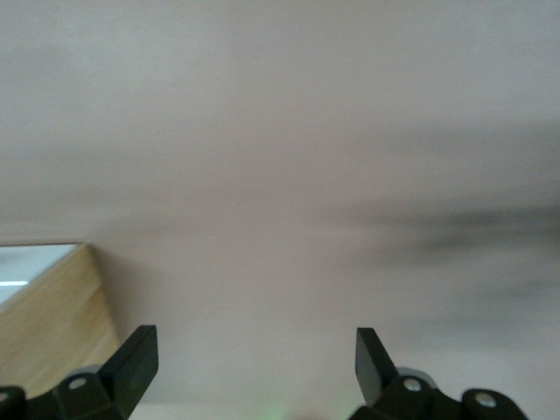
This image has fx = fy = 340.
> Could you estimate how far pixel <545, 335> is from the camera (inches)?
21.2 inches.
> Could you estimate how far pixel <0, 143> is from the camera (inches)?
18.2 inches.
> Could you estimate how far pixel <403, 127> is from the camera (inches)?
16.9 inches.
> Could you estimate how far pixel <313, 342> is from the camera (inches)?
22.3 inches.
